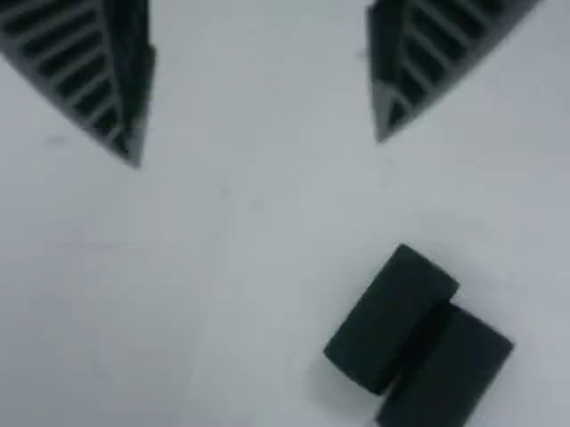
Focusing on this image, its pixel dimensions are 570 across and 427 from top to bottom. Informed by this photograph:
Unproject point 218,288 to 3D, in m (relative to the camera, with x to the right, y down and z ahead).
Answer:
(-0.034, 0.045, 0.224)

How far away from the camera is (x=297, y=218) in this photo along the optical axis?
0.22m

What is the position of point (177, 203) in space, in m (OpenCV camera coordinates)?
(-0.055, -0.002, 0.219)

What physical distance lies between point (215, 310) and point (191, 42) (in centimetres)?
14.4

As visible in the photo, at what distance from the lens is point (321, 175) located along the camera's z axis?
21.8 cm

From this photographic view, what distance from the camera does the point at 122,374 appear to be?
0.23 metres

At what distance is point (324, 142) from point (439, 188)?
0.218ft

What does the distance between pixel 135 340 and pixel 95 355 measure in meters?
0.02

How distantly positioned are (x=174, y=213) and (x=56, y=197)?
0.06 meters

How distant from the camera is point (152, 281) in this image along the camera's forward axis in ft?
0.73

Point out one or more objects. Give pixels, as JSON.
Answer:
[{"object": "sleeves", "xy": [415, 334]}]

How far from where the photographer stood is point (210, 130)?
0.21m

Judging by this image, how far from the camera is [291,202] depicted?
220 mm

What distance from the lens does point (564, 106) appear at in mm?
213

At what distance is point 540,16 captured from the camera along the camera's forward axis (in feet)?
0.68
